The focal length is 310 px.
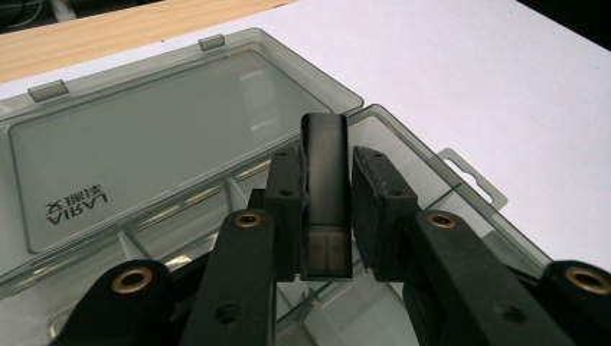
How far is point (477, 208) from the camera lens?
15.5 centimetres

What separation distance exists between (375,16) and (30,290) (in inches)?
13.22

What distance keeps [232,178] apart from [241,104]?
0.09 m

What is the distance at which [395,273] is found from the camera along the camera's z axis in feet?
0.27

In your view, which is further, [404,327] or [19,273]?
[404,327]

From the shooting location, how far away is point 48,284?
13.9cm

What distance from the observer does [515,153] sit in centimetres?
22.9

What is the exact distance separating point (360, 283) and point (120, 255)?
116 mm

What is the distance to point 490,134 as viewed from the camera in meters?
0.24

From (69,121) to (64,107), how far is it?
0.045 feet

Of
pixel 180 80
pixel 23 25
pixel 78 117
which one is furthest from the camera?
pixel 23 25

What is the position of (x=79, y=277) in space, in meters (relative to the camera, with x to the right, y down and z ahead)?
(-0.102, 0.048, 0.140)

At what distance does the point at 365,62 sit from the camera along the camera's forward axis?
10.58 inches

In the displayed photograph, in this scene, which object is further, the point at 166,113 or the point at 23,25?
the point at 23,25

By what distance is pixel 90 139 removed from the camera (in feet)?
0.62

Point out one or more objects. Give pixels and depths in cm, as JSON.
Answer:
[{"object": "lid", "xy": [146, 137], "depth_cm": 19.4}, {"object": "small black rectangular block", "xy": [324, 169], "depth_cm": 9.7}, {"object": "divided tray", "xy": [417, 153], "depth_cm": 17.0}]

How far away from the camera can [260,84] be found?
233mm

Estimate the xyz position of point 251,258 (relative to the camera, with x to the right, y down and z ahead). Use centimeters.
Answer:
(-1.0, 1.7, 6.0)
